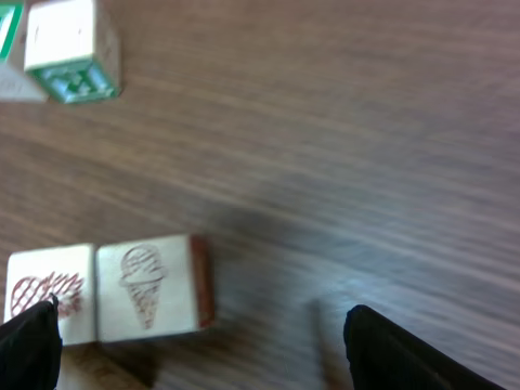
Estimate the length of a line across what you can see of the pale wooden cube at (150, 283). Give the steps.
Physical size ≈ 2.9 cm
Edge pixels: (145, 239), (157, 335)
Apparent size = sqrt((157 - 145)^2 + (335 - 239)^2) = 97 px
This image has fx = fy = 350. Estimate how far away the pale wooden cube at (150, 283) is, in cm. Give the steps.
Depth = focal length * physical size / apparent size = 350 * 2.9 / 97 = 10.5 cm
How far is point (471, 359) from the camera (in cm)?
11.7
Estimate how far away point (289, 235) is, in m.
0.137
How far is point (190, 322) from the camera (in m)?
0.103
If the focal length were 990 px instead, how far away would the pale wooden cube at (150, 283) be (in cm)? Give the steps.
Depth = focal length * physical size / apparent size = 990 * 2.9 / 97 = 29.6 cm
